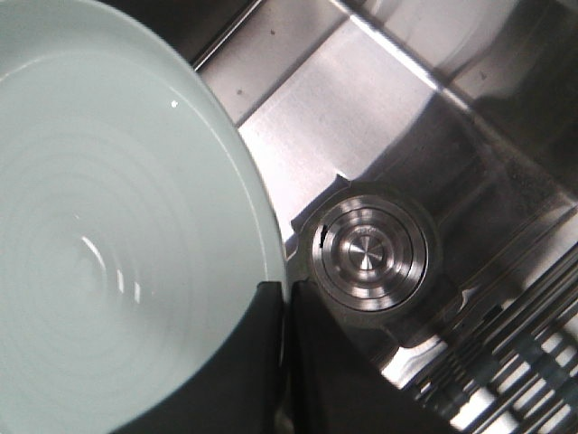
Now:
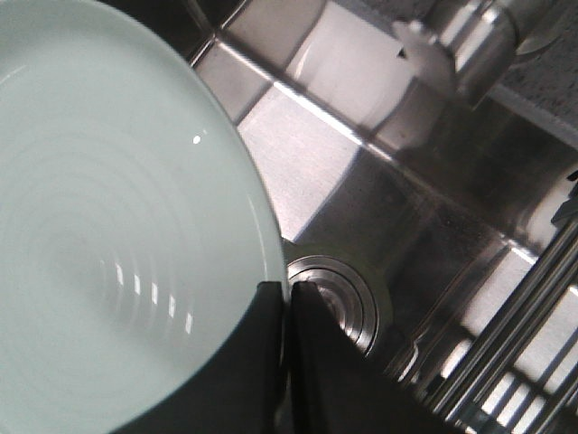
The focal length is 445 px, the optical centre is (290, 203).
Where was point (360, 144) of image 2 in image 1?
[434, 88]
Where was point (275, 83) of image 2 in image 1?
[351, 16]
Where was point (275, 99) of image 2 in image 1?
[349, 33]
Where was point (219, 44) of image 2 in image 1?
out of view
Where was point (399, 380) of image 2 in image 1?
[441, 325]
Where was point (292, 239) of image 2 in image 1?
[349, 177]
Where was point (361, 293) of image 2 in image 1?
[413, 237]
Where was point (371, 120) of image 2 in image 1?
[450, 64]
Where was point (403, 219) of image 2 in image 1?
[468, 168]
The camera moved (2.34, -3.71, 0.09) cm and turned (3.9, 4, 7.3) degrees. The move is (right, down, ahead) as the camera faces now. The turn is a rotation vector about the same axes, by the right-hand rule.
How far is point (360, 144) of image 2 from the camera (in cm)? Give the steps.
In image 1: (434, 88)
Lens distortion: small
With the camera's turn undone = (434, 88) rotated by (-3.9, -4, -7.3) degrees = (385, 107)
Parallax in y = 107 - 144 = -37 px
Pixels from centre = 107 - 203 = -96 px
Depth = (focal length · move down - pixels from centre · move ahead) / parallax = (445 · (-3.71) - (-96) · 0.09) / (-37) = (-1650.95 - (-8.64)) / (-37) = -1642.31 / (-37) = 44.4 cm
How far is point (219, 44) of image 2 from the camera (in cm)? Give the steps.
In image 1: out of view, so can't triangulate
Estimated depth ≈ 46.9 cm
